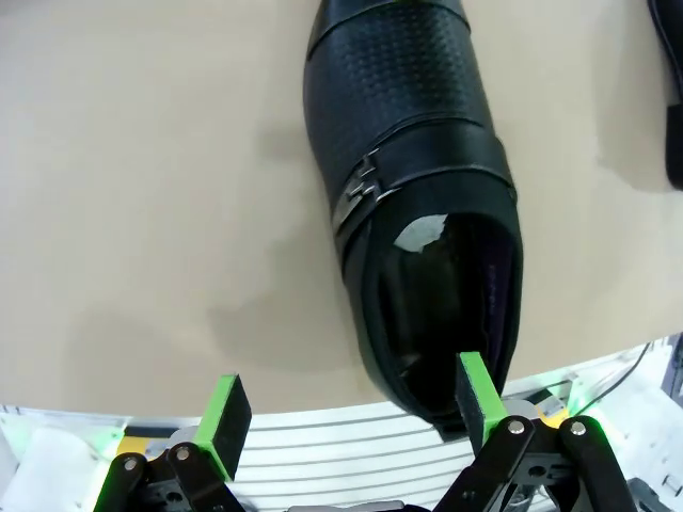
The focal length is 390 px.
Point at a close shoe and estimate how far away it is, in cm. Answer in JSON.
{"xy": [409, 152], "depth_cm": 14.3}
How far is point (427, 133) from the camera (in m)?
0.143
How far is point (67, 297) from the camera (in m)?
0.217
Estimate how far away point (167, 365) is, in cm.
23.8
